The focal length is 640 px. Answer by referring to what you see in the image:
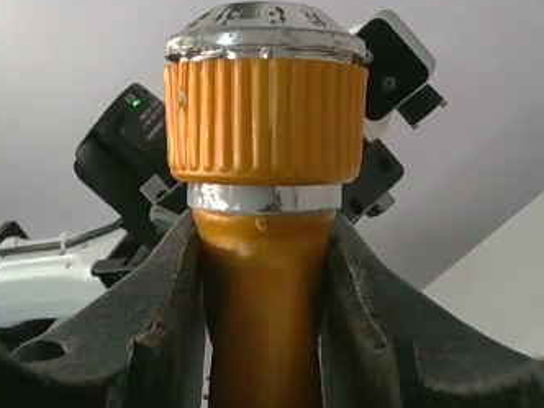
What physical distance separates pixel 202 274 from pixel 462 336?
0.05 m

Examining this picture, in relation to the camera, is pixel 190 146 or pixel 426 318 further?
pixel 190 146

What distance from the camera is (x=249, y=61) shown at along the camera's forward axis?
106 mm

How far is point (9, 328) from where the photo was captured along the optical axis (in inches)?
21.56

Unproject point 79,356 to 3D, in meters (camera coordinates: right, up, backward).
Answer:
(-0.022, -0.017, -0.073)

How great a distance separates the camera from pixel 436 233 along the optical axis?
0.84 meters

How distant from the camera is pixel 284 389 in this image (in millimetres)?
111

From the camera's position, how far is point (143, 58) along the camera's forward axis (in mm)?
746

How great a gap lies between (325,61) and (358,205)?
0.562 feet

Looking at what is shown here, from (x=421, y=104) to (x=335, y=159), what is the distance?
0.22 meters

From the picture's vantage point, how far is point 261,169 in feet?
0.35

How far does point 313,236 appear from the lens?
0.373 ft

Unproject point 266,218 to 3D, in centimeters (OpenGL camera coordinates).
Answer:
(-0.1, -0.2, -11.0)

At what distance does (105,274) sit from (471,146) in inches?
20.61

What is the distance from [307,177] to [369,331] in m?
0.03

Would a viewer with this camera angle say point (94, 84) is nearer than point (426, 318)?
No

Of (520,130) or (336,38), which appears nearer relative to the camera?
(336,38)

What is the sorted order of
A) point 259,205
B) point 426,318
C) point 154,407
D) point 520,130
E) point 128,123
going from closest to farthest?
point 154,407 < point 426,318 < point 259,205 < point 128,123 < point 520,130

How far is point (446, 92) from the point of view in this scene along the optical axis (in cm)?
76.8

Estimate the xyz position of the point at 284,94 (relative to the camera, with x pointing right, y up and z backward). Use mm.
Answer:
(2, 19, -107)

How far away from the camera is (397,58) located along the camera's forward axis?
1.023 feet

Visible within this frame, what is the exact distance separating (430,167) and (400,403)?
30.54 inches

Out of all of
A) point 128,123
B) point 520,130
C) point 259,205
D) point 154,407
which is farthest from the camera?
point 520,130
